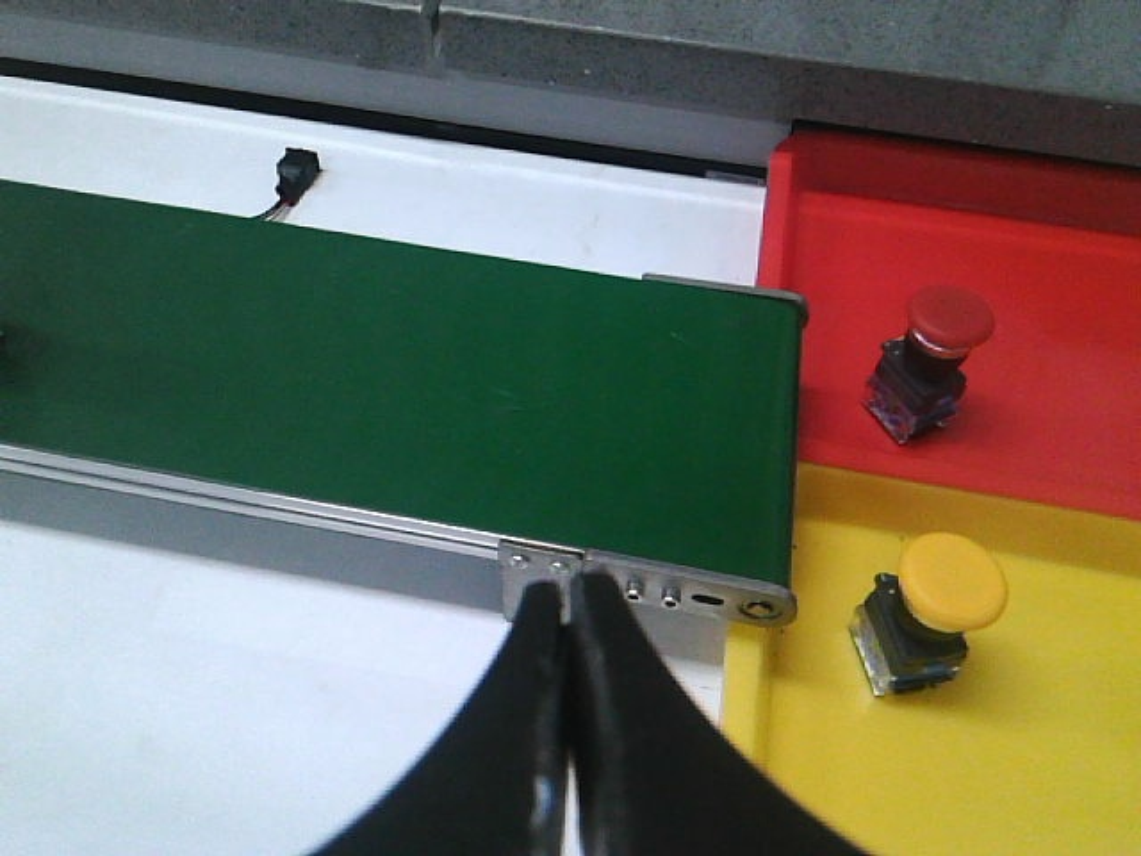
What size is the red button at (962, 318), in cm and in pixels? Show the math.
Real span ~ 3.7 cm
Edge pixels: (908, 318), (993, 318)
Span in pixels = 993 - 908 = 85 px
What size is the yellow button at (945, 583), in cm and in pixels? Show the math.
Real span ~ 3.7 cm
Edge pixels: (901, 583), (1006, 583)
Span in pixels = 1006 - 901 = 105 px
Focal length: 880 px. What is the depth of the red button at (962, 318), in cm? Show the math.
Distance from the camera = focal length * real span / span in pixels = 880 * 3.7 / 85 = 38.3 cm
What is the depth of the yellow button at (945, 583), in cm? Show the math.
Distance from the camera = focal length * real span / span in pixels = 880 * 3.7 / 105 = 31.0 cm
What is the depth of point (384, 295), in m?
0.412
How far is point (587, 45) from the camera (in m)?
0.510
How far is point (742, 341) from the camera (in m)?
0.397
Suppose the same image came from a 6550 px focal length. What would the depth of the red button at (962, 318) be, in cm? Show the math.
Distance from the camera = focal length * real span / span in pixels = 6550 * 3.7 / 85 = 285.1 cm
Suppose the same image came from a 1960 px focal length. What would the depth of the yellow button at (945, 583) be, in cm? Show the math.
Distance from the camera = focal length * real span / span in pixels = 1960 * 3.7 / 105 = 69.1 cm
